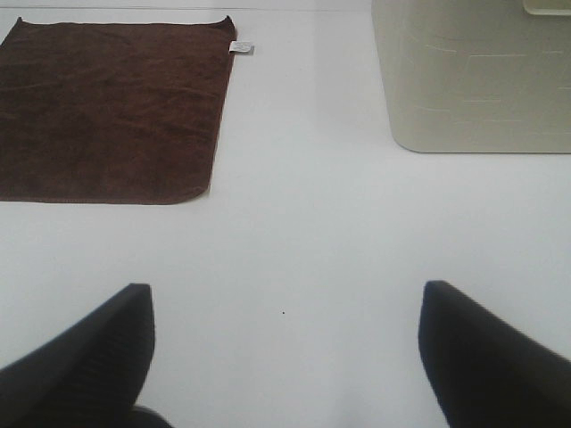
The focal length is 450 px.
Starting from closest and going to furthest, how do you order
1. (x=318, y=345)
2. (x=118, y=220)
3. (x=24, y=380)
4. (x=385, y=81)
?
(x=24, y=380)
(x=318, y=345)
(x=118, y=220)
(x=385, y=81)

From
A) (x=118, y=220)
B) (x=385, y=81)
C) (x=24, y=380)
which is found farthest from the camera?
(x=385, y=81)

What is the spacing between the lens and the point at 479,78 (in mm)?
388

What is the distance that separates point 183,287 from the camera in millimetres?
388

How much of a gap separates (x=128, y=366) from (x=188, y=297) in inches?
11.35

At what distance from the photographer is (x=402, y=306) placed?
374 mm

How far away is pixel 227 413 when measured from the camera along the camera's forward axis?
32.7 cm

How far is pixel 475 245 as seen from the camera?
0.408m

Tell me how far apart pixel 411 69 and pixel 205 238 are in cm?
24.3

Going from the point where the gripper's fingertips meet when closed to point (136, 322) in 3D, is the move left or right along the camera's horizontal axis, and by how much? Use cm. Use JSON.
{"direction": "left", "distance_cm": 3.5}

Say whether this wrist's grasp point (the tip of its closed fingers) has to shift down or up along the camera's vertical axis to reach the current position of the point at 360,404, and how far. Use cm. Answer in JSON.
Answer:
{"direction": "down", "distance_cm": 11.9}

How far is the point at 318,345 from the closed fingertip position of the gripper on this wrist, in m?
0.251

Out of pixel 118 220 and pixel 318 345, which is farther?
pixel 118 220

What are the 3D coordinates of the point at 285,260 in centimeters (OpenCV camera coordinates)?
(0.0, 5.6, 40.2)

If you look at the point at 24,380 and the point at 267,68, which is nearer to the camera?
the point at 24,380

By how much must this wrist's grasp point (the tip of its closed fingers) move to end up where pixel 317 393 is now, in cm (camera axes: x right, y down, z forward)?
(2.3, 11.4, 21.3)

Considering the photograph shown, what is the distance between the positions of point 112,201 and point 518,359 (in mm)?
422

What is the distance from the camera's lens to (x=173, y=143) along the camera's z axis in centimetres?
48.6

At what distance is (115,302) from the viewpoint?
4.06 inches

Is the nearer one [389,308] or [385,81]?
[389,308]

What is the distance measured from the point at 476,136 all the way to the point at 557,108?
0.071 m

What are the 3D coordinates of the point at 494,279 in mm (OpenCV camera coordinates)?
(180, 70, 387)

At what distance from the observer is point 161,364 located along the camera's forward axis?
349 mm

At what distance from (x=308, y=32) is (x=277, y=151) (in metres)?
0.222

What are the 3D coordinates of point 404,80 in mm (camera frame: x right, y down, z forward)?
(113, -112, 424)

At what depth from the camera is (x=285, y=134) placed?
1.633 ft

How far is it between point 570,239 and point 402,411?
0.740ft
